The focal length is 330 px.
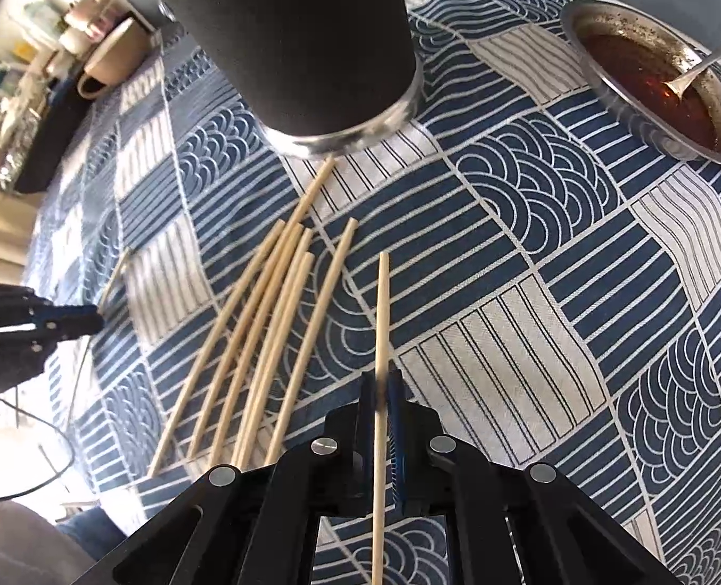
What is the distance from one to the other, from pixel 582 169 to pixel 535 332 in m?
0.094

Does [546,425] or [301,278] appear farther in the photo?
[301,278]

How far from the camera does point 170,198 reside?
0.210m

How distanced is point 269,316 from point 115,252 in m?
0.175

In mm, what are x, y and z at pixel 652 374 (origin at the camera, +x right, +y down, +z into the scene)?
(141, 39, 108)

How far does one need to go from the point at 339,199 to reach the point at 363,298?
0.183 ft

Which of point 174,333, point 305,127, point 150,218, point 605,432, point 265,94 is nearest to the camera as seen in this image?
point 605,432

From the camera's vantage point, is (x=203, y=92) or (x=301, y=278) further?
(x=203, y=92)

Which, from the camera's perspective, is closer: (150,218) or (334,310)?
(334,310)

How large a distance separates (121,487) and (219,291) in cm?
19.4

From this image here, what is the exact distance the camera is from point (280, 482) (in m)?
0.064

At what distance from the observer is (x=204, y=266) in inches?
7.32

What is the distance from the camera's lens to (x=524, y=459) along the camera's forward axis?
11.9 centimetres

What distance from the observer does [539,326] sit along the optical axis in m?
0.130

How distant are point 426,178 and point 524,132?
0.214 feet

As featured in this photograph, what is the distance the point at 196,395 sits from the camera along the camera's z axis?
0.170 m

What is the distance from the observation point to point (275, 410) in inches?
6.13

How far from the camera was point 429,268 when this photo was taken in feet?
0.490

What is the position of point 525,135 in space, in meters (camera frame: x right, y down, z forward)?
(0.090, -0.087, 0.149)

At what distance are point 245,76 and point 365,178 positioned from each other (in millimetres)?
84

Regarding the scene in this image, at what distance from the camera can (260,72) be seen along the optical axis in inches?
4.75

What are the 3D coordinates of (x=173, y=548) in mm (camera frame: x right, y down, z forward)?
(-41, 54, 45)

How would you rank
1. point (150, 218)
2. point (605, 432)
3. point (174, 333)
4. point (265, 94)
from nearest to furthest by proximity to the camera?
point (605, 432), point (265, 94), point (174, 333), point (150, 218)
